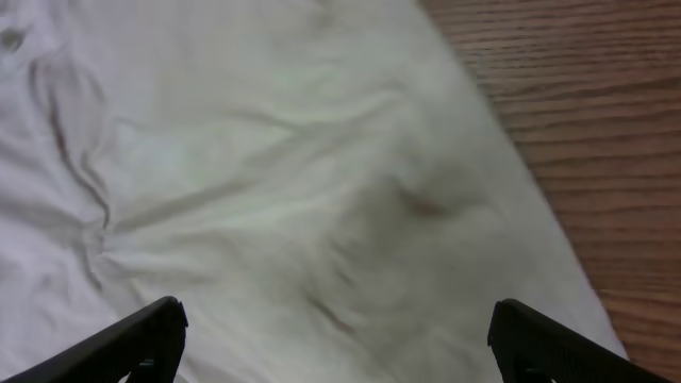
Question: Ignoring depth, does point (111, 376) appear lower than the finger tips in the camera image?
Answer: Yes.

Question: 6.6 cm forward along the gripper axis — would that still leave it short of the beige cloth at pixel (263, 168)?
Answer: Yes.

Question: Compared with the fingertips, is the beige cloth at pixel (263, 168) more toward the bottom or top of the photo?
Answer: Top.

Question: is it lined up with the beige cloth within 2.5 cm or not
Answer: No.

